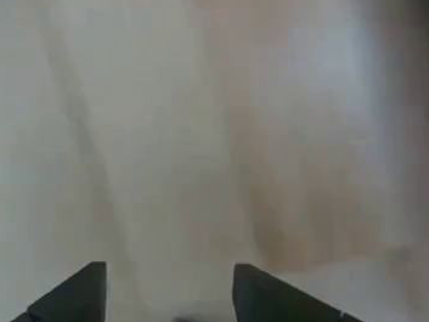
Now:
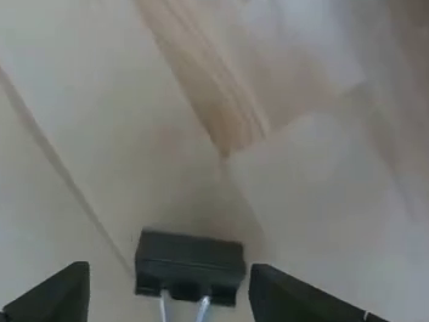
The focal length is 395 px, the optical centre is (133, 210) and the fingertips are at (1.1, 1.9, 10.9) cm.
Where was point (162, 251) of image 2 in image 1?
out of view
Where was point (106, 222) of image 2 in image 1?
[146, 301]
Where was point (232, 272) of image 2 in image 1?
out of view
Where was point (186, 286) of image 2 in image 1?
out of view
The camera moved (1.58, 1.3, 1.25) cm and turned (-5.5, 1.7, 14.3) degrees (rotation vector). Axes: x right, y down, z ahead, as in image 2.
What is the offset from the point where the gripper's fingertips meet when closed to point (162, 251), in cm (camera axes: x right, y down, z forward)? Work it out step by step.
Same point in image 1: out of view, so can't triangulate
Estimated depth ≈ 12.1 cm
Right of the camera = (x - centre x) × depth / focal length = (162 - 133) × 12.1 / 395 = 0.9 cm
Down from the camera = (y - centre y) × depth / focal length = (251 - 210) × 12.1 / 395 = 1.3 cm
Offset = (right, down, depth) - fingertips = (0.9, 1.3, 12.1) - (1.1, 1.9, 10.9) = (-0.2, -0.6, 1.2) cm
Between the fingers? maybe
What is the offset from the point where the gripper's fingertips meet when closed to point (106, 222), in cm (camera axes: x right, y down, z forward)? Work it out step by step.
Same point in image 1: (146, 301)
Lens distortion: small
Without the rotation = (146, 301) rotated by (5.5, -1.7, -14.3) degrees = (151, 258)
Disparity in x = 151 - 106 = 45 px
Pixels from centre = 151 - 133 = 18 px
Depth = (focal length × move right - pixels from centre × move ahead) / disparity = (395 × 1.58 - 18 × 1.25) / 45 = (624.1 - 22.5) / 45 = 601.6 / 45 = 13.4 cm
Right of the camera = (x - centre x) × depth / focal length = (106 - 133) × 13.4 / 395 = -0.9 cm
Down from the camera = (y - centre y) × depth / focal length = (222 - 210) × 13.4 / 395 = 0.4 cm
Offset = (right, down, depth) - fingertips = (-0.9, 0.4, 13.4) - (1.1, 1.9, 10.9) = (-2.0, -1.5, 2.5) cm
Between the fingers? no
